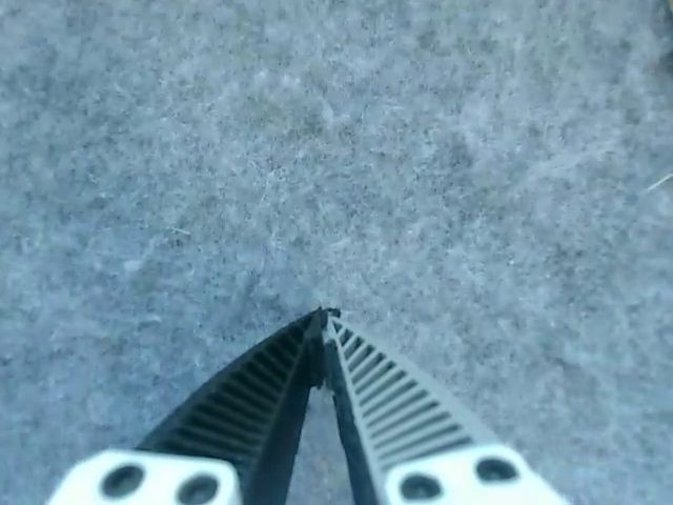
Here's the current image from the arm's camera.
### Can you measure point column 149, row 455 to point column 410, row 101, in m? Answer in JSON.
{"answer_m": 0.112}

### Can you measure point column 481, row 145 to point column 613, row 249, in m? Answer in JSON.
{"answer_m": 0.045}

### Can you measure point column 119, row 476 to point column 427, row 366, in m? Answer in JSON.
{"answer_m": 0.082}

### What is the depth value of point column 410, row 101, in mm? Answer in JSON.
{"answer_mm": 139}

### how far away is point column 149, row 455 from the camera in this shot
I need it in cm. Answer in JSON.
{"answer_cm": 7.6}

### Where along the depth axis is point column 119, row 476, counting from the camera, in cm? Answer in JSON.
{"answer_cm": 7.3}

